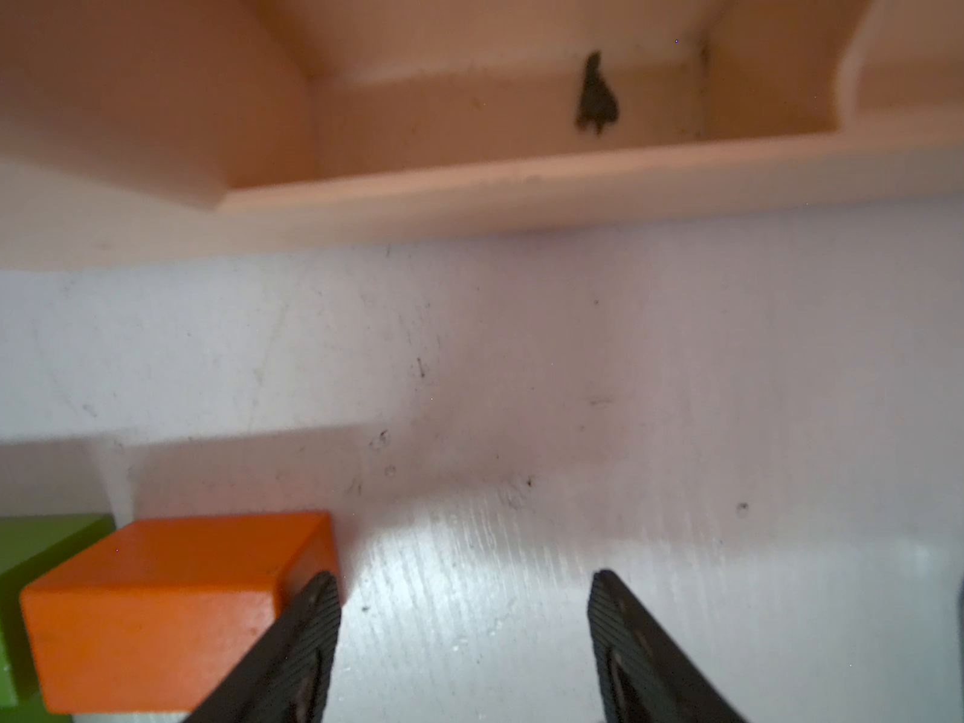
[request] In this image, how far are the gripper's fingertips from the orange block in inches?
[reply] Around 2.9 inches
